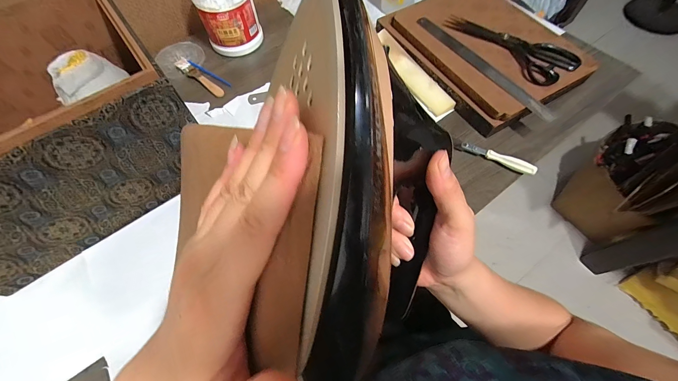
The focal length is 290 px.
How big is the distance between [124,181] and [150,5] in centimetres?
48.6

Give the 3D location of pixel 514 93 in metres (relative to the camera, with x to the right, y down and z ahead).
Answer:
(0.306, -0.168, 0.505)

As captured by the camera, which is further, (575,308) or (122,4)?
(575,308)

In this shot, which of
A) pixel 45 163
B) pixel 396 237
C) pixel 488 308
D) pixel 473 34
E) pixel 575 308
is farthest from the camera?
pixel 575 308

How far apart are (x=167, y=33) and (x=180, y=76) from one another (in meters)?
0.15

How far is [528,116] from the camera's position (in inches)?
19.40

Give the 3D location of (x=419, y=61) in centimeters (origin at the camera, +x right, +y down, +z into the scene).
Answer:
(16.2, -25.8, 58.0)

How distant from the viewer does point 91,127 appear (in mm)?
325

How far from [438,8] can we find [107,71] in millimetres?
615

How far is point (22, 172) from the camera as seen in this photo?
0.31 meters

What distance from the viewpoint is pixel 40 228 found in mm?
370

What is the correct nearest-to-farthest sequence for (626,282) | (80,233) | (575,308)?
(80,233) < (626,282) < (575,308)

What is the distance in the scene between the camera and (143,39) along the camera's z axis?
0.68 m

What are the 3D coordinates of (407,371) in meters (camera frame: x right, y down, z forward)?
(0.061, 0.162, 0.259)

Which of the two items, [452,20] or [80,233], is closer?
[80,233]

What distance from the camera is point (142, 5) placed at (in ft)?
2.11

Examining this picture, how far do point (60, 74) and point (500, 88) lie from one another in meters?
0.66

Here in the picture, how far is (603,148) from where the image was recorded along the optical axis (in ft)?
3.85

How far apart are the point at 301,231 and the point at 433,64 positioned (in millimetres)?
543

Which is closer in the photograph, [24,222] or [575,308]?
[24,222]

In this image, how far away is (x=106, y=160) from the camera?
0.36m

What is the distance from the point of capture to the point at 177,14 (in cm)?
66.9

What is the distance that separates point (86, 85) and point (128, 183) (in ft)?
0.46
